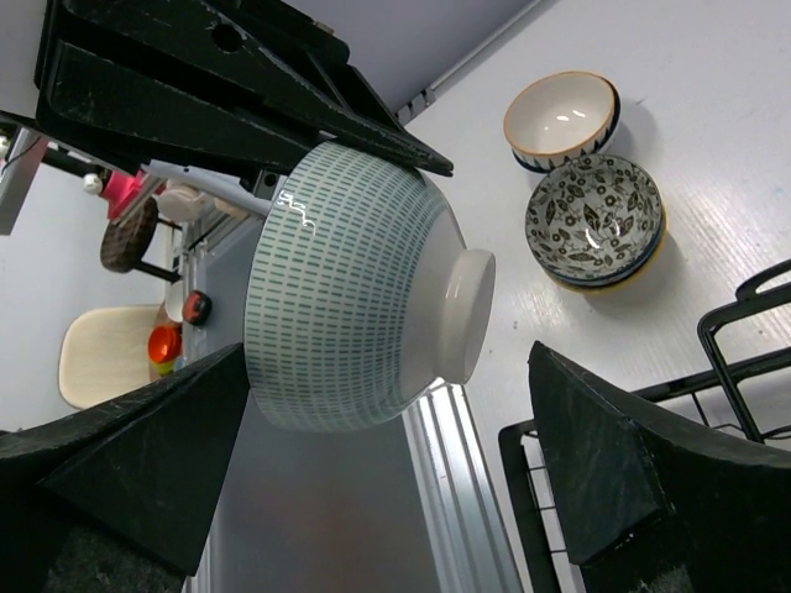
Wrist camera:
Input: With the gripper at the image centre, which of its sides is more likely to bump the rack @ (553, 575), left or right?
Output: right
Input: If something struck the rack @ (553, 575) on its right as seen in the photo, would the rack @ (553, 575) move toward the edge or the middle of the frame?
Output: the middle
